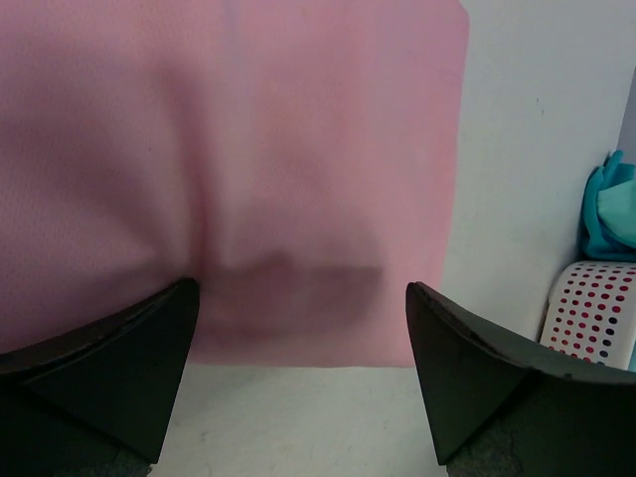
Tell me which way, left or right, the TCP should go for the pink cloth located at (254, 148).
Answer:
left
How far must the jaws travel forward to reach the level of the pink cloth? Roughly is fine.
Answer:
roughly 50 mm
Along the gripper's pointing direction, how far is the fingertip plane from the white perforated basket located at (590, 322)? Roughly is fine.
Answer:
roughly 115 mm
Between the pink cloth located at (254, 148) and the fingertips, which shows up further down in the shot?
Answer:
the fingertips
